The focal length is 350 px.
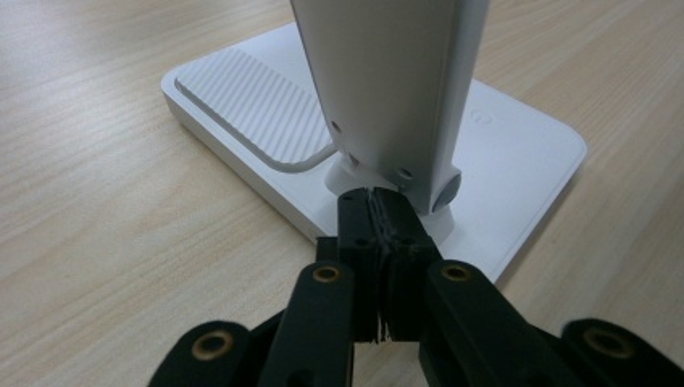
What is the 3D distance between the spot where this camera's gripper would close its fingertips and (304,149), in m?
0.041

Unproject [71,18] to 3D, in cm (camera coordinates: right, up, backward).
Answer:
(-18.3, 11.9, -23.5)

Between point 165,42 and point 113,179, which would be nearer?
point 113,179

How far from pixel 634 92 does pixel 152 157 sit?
262mm

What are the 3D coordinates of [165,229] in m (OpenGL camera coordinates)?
(-0.069, -0.014, -0.136)

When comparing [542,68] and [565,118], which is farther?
[542,68]

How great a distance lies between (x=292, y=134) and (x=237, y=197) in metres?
0.035

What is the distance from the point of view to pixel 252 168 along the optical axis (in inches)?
5.26

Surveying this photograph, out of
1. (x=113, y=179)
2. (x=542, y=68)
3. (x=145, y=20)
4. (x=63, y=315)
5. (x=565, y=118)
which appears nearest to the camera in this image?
(x=63, y=315)

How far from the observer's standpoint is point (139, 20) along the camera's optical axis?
23.7 centimetres

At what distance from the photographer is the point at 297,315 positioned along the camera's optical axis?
0.059 metres

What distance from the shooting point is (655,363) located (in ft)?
0.169

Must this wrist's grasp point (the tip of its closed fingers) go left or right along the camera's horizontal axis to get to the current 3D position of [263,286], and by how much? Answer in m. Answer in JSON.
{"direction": "left", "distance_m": 0.037}

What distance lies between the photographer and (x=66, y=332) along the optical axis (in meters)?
0.112

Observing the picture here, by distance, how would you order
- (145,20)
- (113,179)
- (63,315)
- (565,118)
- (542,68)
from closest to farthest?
(63,315), (113,179), (565,118), (542,68), (145,20)

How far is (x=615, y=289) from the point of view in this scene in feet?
0.413

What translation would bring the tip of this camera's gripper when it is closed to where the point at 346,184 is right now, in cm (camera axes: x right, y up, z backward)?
(-0.8, 1.1, -0.9)

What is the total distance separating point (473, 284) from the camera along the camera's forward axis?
0.216 ft

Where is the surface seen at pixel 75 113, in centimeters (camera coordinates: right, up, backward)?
(-13.6, 4.1, -17.6)

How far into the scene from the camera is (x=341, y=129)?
0.275 feet

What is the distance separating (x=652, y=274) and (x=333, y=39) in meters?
0.148

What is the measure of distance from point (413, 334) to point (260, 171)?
83mm

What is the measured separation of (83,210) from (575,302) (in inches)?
7.49

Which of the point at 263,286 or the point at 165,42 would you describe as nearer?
the point at 263,286

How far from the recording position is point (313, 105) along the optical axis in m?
0.151

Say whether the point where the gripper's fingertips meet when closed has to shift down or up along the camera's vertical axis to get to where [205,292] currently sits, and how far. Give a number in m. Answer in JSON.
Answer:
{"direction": "down", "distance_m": 0.027}

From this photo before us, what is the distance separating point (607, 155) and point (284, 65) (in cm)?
16.4
